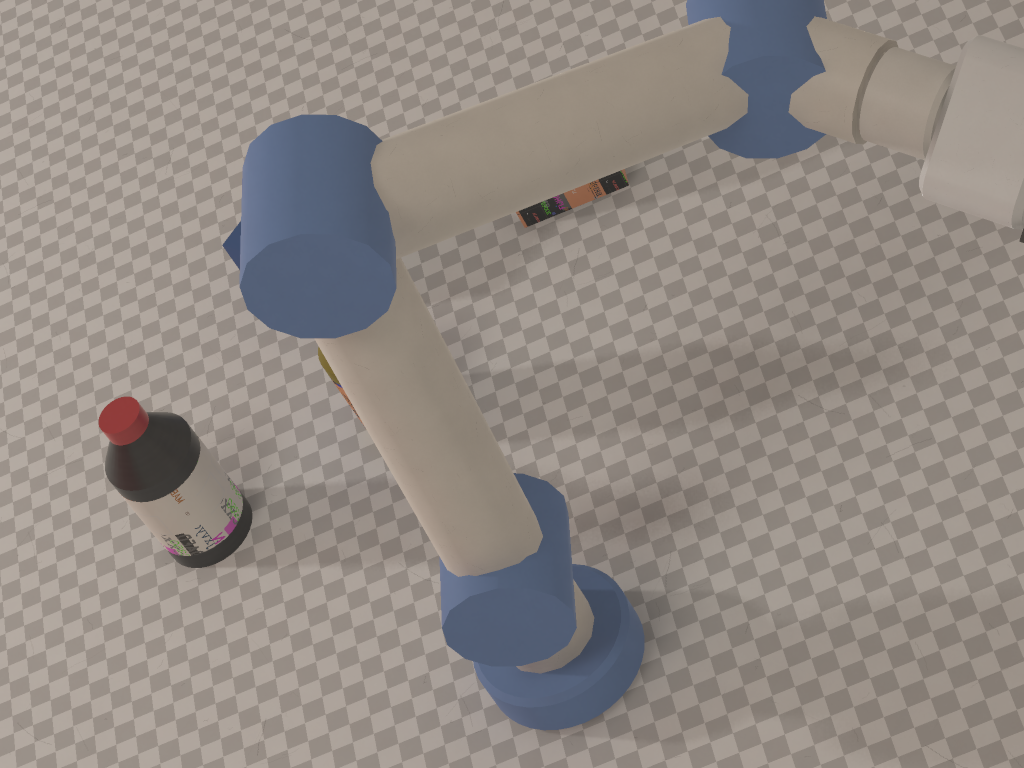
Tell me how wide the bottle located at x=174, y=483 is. approximately 0.06 metres
